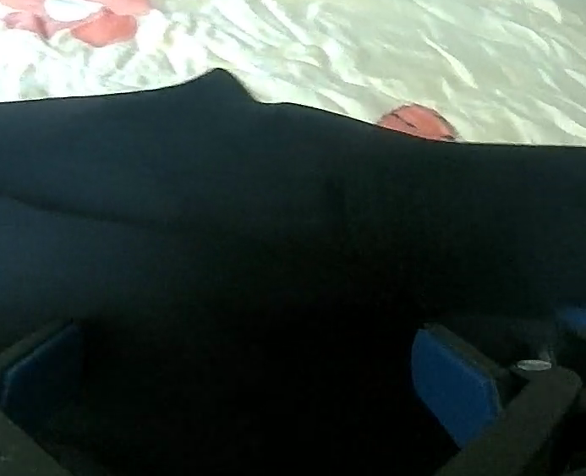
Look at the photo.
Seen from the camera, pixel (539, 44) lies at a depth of 45.1 cm.
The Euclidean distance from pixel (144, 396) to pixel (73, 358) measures 2.1 cm.
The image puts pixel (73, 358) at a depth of 13.3 cm.
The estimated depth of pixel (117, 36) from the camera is 31.2 cm.
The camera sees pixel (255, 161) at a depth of 22.0 cm.
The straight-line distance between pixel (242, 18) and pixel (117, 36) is 8.5 cm.
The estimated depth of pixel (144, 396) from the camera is 14.5 cm.
